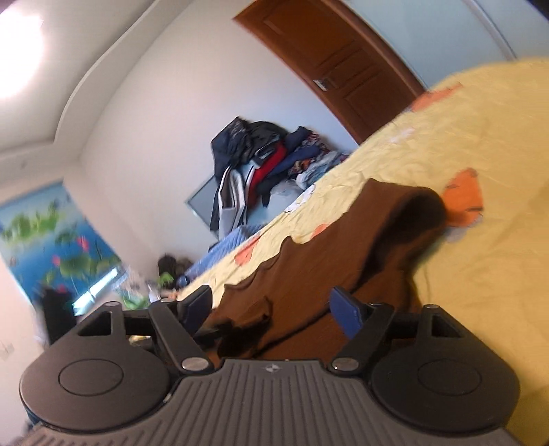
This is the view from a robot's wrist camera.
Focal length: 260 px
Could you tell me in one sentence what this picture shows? A black gripper is held over a dark brown piece of fabric on a patterned yellow sheet, with a heap of clothes, a wooden door and a wall picture in the tilted background.
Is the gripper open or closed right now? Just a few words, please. It looks open.
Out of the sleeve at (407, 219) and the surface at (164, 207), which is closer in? sleeve at (407, 219)
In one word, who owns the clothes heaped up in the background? Unknown
